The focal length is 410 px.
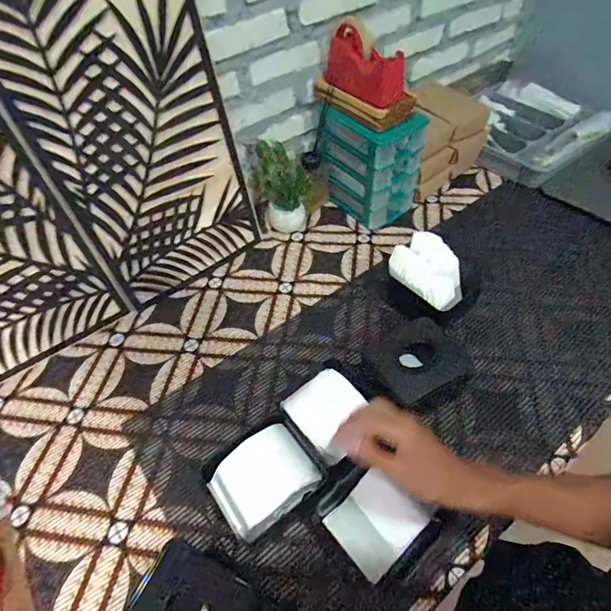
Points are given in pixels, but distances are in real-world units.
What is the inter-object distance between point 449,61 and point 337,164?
0.571 metres

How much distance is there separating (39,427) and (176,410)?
8.92 inches

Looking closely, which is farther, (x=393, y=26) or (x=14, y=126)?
(x=393, y=26)

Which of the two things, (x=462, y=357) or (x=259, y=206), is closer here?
(x=462, y=357)

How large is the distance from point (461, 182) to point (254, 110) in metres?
0.531

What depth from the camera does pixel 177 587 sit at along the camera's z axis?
1.609 feet

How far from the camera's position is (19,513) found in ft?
1.888

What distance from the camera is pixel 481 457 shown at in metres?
0.583

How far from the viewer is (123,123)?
63.4 cm

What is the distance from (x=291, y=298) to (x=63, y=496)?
0.486 metres

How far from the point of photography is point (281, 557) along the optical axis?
0.515 m

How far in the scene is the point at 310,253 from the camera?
34.74 inches

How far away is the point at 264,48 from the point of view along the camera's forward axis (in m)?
0.749

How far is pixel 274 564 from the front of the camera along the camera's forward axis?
511 millimetres

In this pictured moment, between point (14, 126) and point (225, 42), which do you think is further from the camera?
point (225, 42)

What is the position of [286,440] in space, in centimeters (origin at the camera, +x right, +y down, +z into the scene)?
(-2.5, 18.1, 54.0)

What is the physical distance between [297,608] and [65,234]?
0.633 metres

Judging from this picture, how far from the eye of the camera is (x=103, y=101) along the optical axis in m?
0.605

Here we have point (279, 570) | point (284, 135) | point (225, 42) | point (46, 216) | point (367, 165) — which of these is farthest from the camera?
point (284, 135)

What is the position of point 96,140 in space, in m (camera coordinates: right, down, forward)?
(-0.318, -0.250, 0.623)

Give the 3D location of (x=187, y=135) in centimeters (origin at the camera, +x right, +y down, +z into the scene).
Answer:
(-20.4, -29.3, 70.7)

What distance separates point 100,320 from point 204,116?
419 mm

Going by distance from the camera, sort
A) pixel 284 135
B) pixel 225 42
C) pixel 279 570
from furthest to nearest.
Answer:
1. pixel 284 135
2. pixel 225 42
3. pixel 279 570
